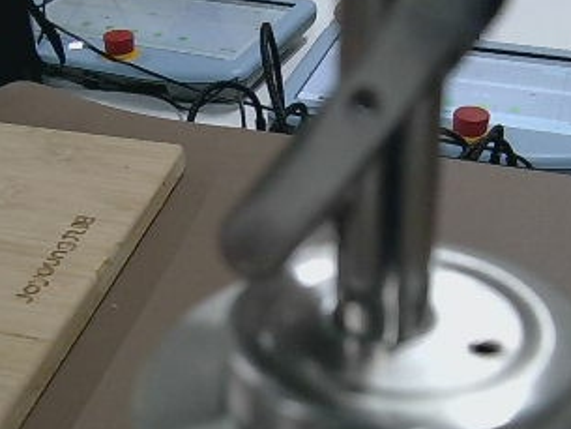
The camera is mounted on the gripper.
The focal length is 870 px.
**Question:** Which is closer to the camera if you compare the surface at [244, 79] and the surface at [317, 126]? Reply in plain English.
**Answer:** Between the surface at [317, 126] and the surface at [244, 79], the nearer to the camera turns out to be the surface at [317, 126].

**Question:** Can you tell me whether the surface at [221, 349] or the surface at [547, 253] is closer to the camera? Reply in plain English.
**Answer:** Measured from the camera, the closer of the surface at [221, 349] and the surface at [547, 253] is the surface at [221, 349].

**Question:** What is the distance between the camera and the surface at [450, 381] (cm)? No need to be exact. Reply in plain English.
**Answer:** By my estimate, the surface at [450, 381] is 16 centimeters from the camera.

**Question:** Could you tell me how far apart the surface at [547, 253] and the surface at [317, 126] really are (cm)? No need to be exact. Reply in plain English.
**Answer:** Measured in 3D, the distance from the surface at [547, 253] to the surface at [317, 126] is 32 centimeters.

